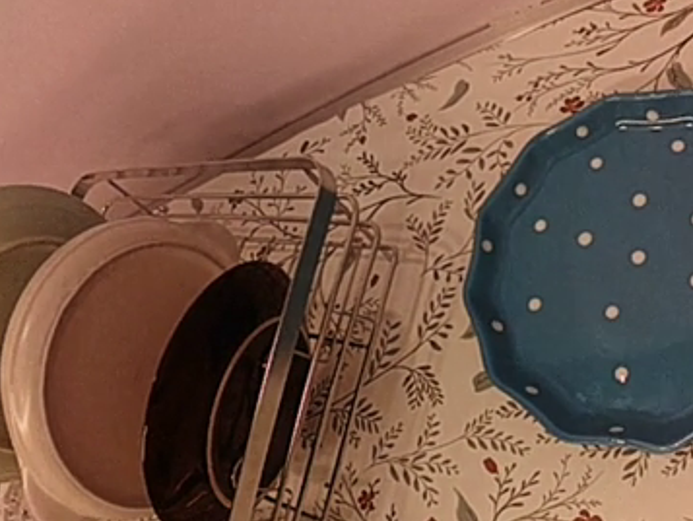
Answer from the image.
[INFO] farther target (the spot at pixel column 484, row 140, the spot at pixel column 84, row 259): The spot at pixel column 484, row 140
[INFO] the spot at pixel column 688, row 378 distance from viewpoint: 0.282 m
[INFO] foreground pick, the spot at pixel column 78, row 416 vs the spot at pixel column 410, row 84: The spot at pixel column 78, row 416
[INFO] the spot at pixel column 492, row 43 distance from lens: 0.450 m
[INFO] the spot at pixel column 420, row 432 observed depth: 0.376 m
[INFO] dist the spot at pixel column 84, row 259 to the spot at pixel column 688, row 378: 0.313 m
